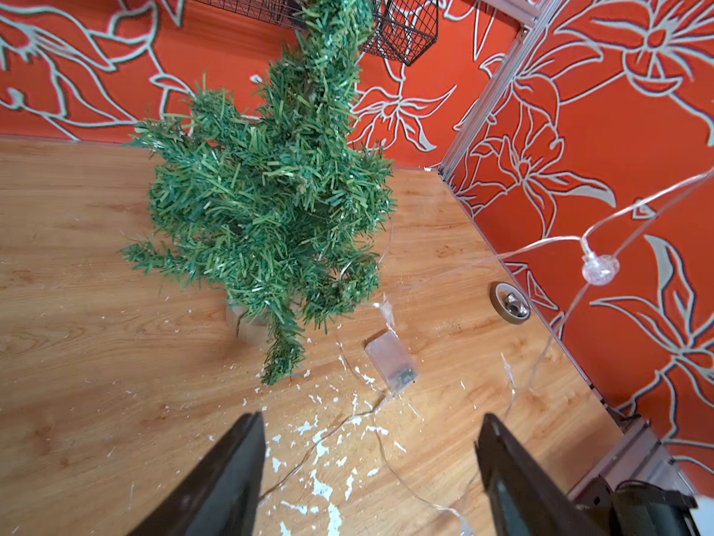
How far are the tips of the gripper jaws from the tree? Answer: Around 6.8 in, I'd say.
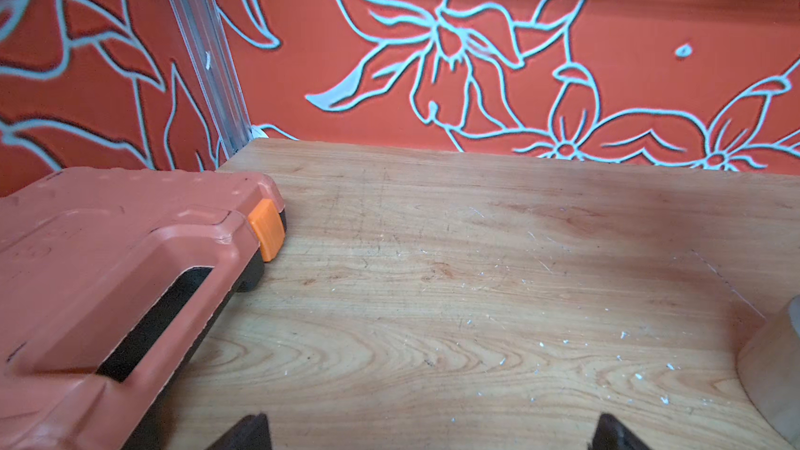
How far are the tips of the gripper jaws from the orange toolbox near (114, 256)? Answer: Around 8.7 in, I'd say.
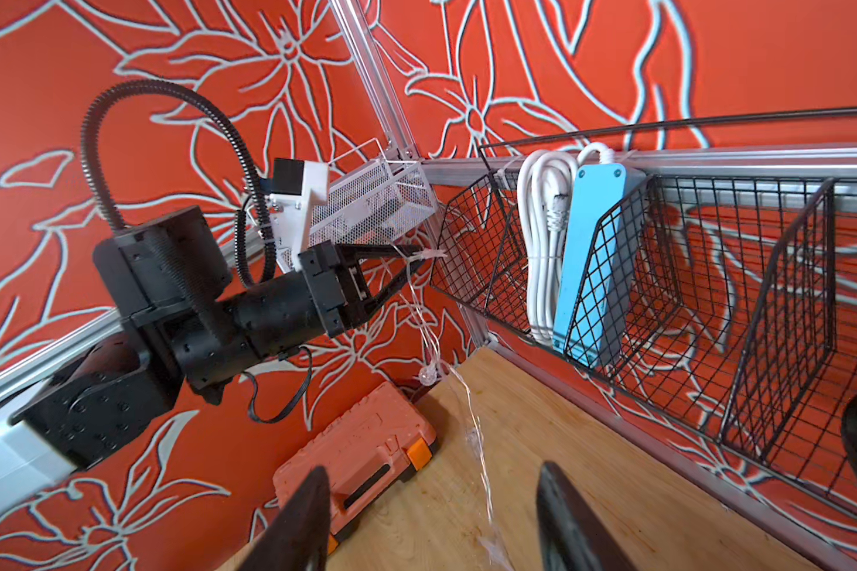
How far are the tips of the gripper jaws from the blue power strip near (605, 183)? Answer: Around 11.5 in, I'd say.
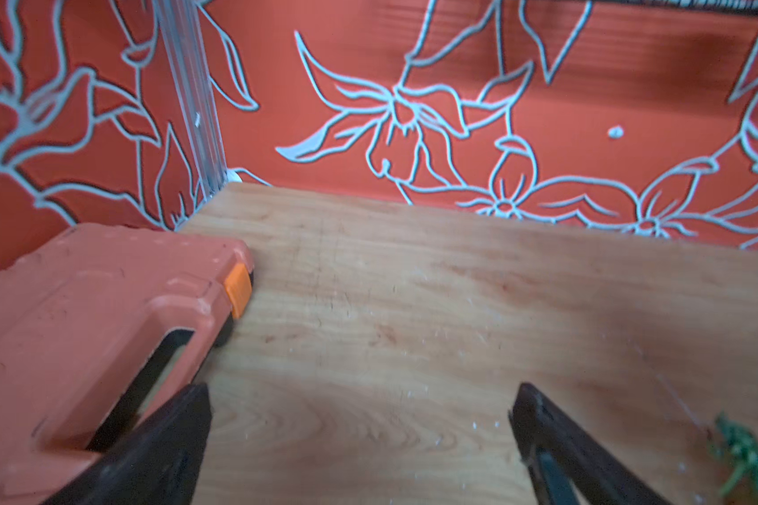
How far are the tips of the gripper jaws from the orange toolbox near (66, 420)? Answer: Around 7.5 in, I'd say.
